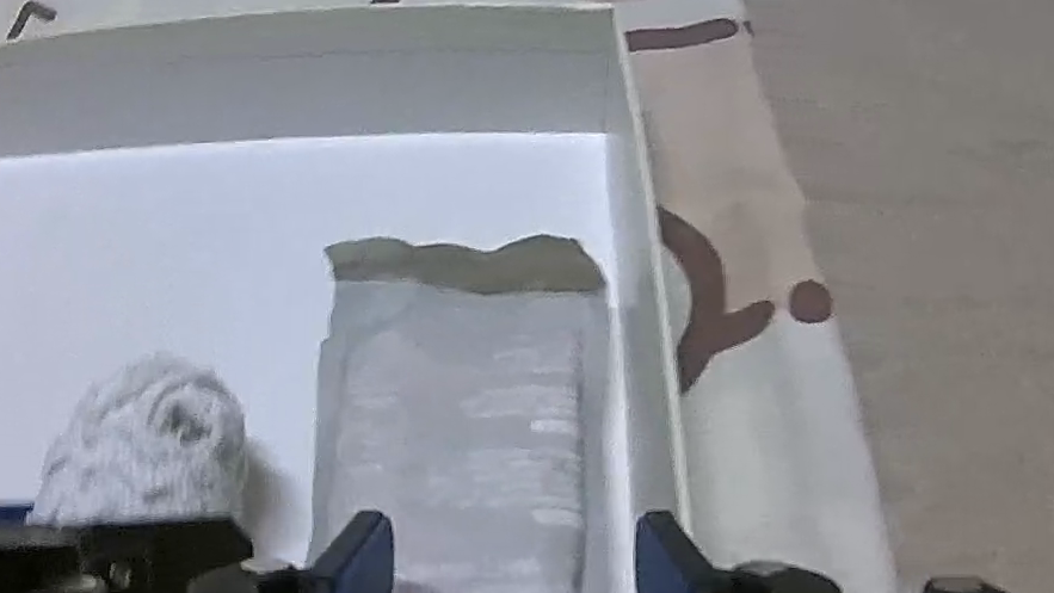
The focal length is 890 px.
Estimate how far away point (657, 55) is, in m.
0.305
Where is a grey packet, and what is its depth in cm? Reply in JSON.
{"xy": [458, 374], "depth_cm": 22.1}
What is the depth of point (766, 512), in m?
0.195
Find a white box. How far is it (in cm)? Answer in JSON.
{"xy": [48, 211], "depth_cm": 28.6}
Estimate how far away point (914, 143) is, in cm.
31.4
